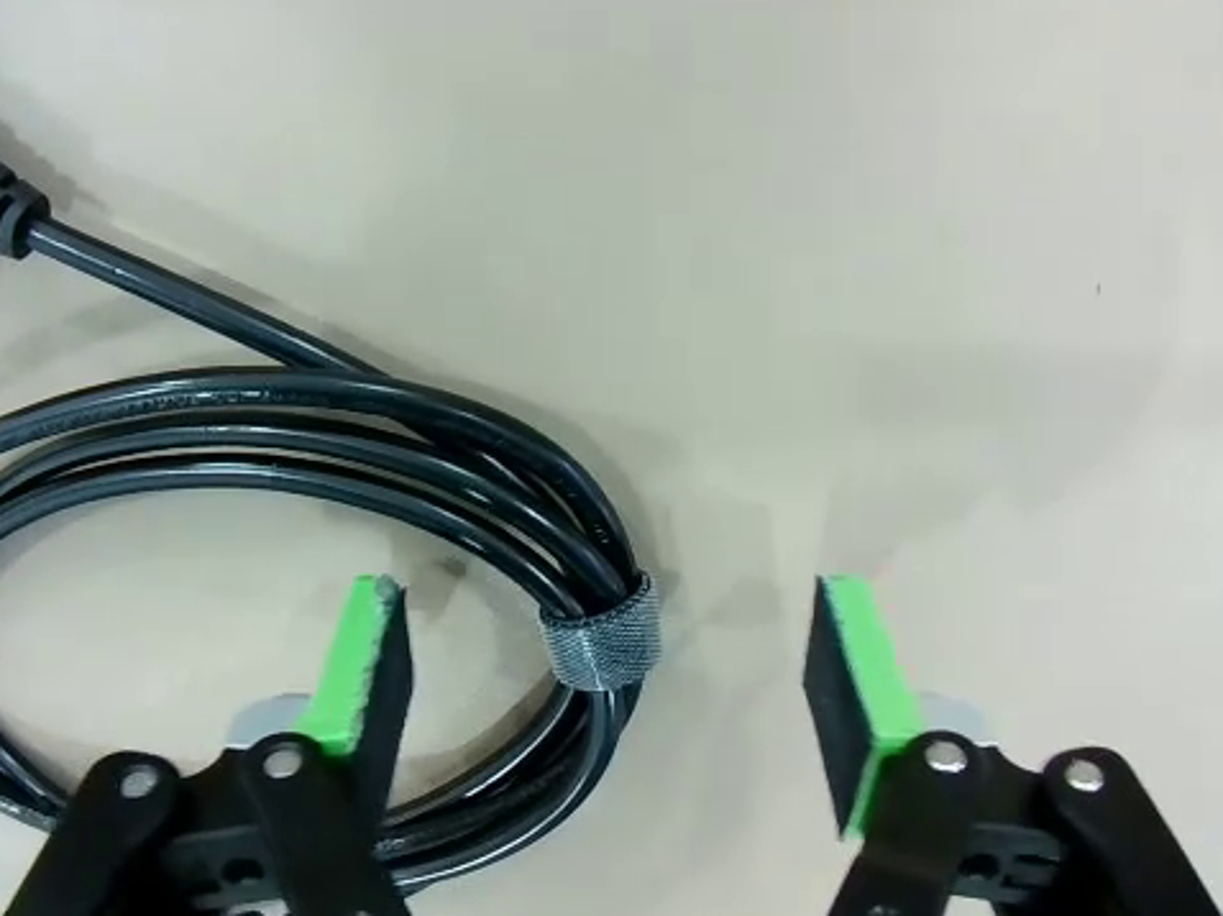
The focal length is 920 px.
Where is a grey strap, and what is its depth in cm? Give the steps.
Position in the image: (599, 640)
Edges: (552, 662), (658, 623)
Apparent span = sqrt((658 - 552)^2 + (662 - 623)^2) = 113 px
Real span: about 1.8 cm
Depth = focal length * real span / apparent span = 920 * 1.8 / 113 = 14.7 cm
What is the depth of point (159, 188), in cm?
14.3
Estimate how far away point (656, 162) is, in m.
0.143
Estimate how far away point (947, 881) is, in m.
0.078
